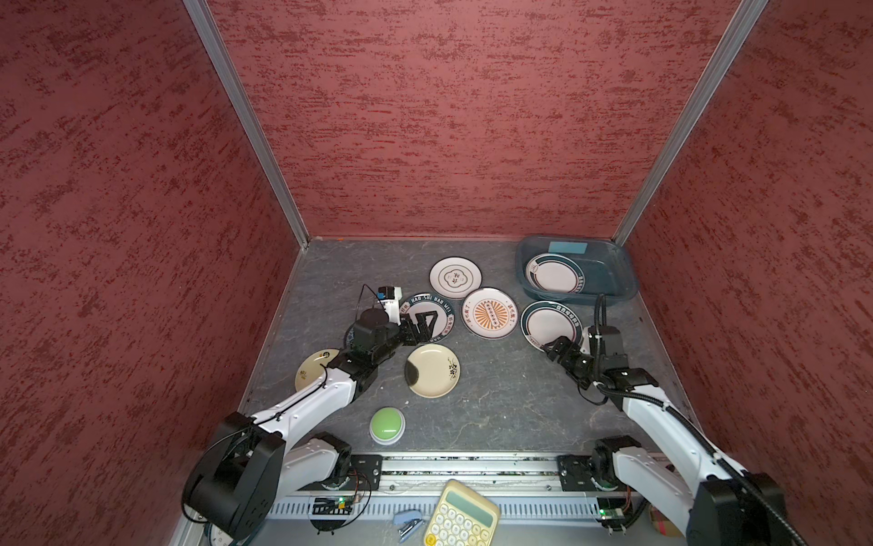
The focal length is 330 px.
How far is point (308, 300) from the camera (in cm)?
106.9
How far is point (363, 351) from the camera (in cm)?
65.5
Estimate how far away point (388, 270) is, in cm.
115.6
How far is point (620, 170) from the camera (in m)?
1.065
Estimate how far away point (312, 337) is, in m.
0.982
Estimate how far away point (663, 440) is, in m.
0.514
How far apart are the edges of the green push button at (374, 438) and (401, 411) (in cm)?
8.5
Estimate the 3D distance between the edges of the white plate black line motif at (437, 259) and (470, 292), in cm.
16.8
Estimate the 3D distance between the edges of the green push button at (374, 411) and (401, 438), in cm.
9.4
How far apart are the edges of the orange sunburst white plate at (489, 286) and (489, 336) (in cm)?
17.4
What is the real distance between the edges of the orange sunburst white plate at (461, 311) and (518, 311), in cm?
17.8
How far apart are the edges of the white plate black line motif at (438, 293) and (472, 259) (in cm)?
17.7
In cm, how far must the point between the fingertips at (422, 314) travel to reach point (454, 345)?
18.1
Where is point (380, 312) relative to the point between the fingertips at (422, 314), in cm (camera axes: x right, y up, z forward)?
-7.2, 2.7, -17.2
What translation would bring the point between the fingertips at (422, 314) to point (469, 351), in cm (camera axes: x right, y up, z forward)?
12.9, -12.3, 10.7
